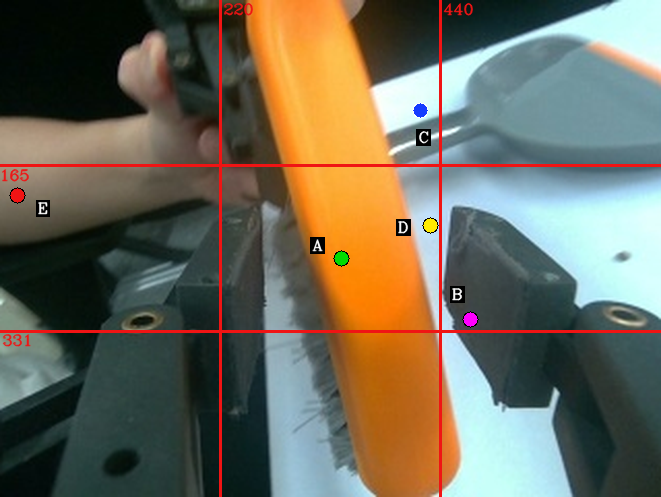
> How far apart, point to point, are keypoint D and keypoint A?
~22.9 cm
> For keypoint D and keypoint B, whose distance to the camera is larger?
keypoint D
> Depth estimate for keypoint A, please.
~8.2 cm
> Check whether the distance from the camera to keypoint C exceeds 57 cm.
no
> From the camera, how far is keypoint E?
~33.4 cm
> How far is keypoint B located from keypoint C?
~33.8 cm
